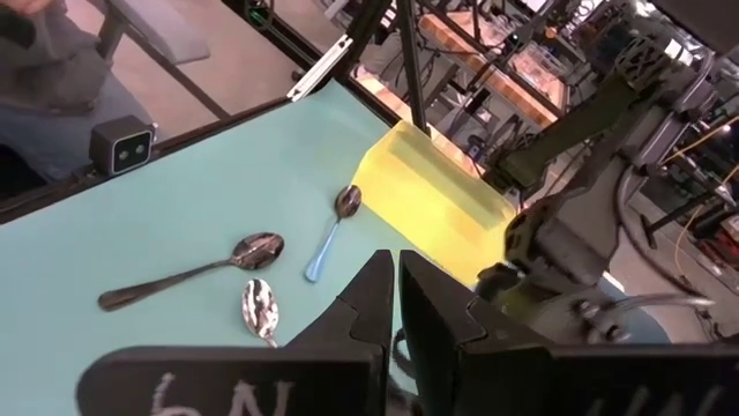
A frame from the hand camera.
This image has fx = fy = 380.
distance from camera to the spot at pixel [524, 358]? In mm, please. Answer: 41
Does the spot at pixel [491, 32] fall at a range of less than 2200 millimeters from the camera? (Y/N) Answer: Y
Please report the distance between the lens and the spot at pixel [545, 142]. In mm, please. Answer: 558
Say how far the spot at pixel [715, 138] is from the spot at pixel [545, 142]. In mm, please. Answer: 4347
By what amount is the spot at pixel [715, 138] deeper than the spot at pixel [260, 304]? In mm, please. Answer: 3224
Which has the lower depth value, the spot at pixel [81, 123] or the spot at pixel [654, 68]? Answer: spot at pixel [654, 68]
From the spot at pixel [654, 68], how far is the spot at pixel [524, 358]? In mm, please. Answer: 424
